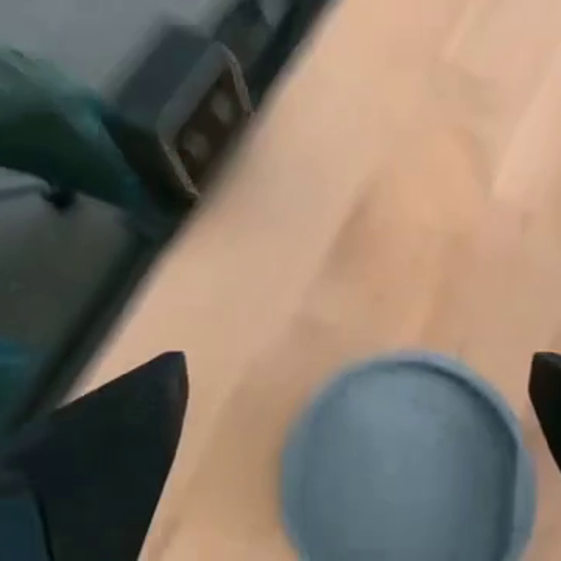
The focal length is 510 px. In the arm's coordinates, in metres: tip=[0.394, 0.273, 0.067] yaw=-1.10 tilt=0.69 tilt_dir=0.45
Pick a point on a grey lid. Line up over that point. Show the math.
Grey lid: pixel (407, 469)
Spot straight below the gripper: (360, 386)
Offset right in the picture: about 0.012 m
Offset up in the picture: about -0.021 m
Picture right, in the arm's axes = (cos(yaw), sin(yaw)) = (cos(-1.10), sin(-1.10)) = (0.454, -0.891)
Picture up, in the arm's axes = (-sin(yaw), cos(yaw)) = (0.891, 0.454)
Move = offset right * picture right + offset up * picture up = 0.012 * (0.454, -0.891) + (-0.021) * (0.891, 0.454) = (-0.013, -0.020) m
Goal = tip + move = (0.394, 0.273) + (-0.013, -0.020) = (0.381, 0.253) m
Distance to move = sqrt((-0.013)^2 + (-0.020)^2) = 0.024 m
Lined up to begin with (within 0.02 m)? 0.024 >= 0.02, so no
